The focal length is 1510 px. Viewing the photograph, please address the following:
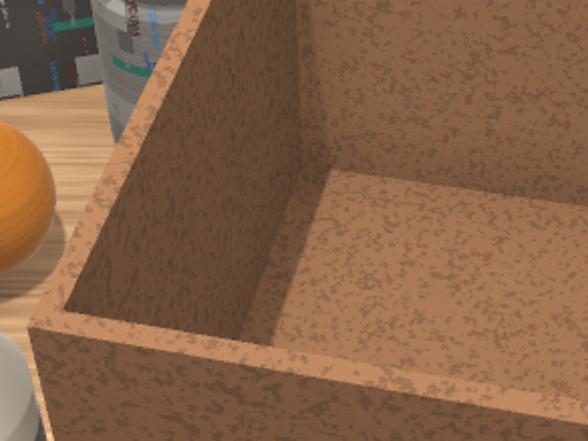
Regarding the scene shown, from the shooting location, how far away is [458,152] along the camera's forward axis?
0.657 metres

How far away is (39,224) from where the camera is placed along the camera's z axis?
24.45 inches

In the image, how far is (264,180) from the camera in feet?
2.017

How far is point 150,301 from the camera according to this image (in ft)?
1.572
